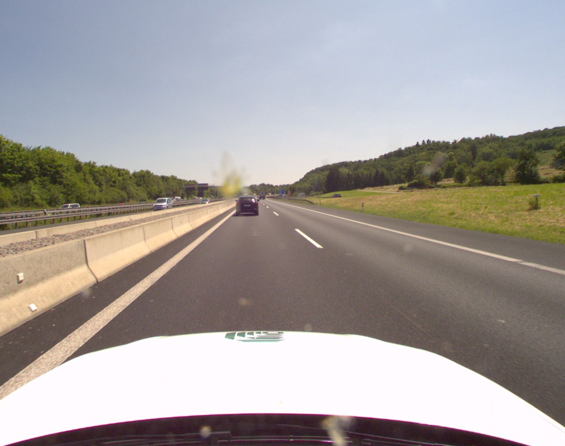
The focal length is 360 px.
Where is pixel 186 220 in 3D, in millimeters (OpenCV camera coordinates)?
(-4320, -120, 15671)

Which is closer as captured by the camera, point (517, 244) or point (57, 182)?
point (517, 244)

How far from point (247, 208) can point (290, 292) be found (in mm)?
21197

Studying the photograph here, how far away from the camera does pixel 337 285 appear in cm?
630

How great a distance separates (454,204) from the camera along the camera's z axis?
27.2 meters

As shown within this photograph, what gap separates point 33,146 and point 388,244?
8126cm

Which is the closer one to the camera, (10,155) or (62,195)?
(10,155)

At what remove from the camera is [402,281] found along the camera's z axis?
21.7 feet

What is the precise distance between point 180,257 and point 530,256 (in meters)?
8.31

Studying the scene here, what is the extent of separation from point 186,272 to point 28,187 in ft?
230

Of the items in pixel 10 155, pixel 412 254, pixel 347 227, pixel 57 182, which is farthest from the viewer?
pixel 57 182

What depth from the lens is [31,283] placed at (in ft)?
15.2

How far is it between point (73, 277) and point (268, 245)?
6136 millimetres

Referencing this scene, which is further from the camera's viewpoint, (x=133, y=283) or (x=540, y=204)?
(x=540, y=204)

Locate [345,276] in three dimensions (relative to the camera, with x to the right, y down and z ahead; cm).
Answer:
(113, 96, 693)

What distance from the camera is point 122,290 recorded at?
584 centimetres

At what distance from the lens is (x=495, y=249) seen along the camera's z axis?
1000 cm

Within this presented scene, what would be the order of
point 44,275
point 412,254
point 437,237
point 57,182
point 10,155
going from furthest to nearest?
1. point 57,182
2. point 10,155
3. point 437,237
4. point 412,254
5. point 44,275

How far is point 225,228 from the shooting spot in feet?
55.2

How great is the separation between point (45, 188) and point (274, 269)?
7690 cm

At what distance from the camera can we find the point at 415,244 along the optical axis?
1113 centimetres

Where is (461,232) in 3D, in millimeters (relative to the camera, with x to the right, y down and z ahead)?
(6643, 307, 14426)

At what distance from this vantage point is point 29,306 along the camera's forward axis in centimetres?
441
